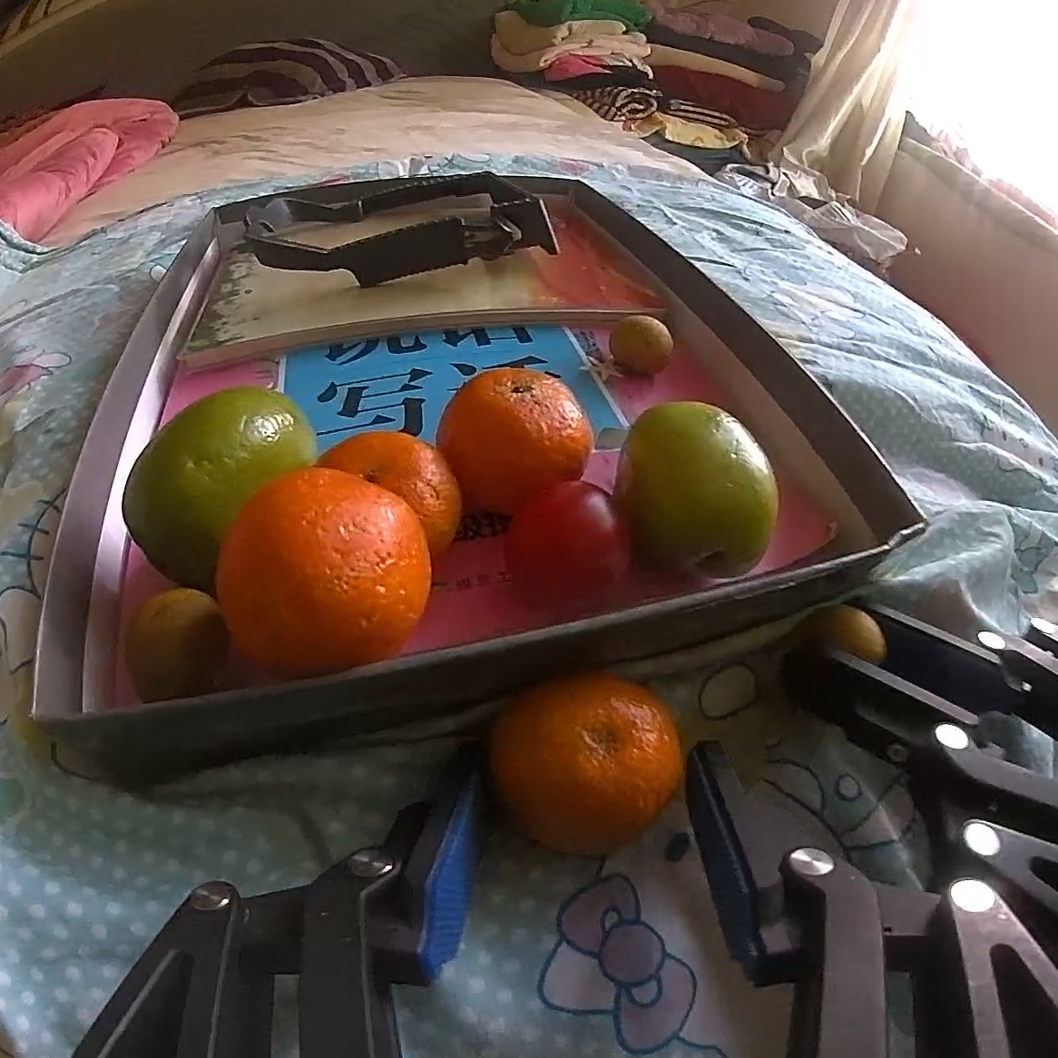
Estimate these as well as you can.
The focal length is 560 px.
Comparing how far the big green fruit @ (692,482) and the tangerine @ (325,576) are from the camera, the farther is the big green fruit.
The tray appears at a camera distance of nine centimetres.
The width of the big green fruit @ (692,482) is four centimetres.
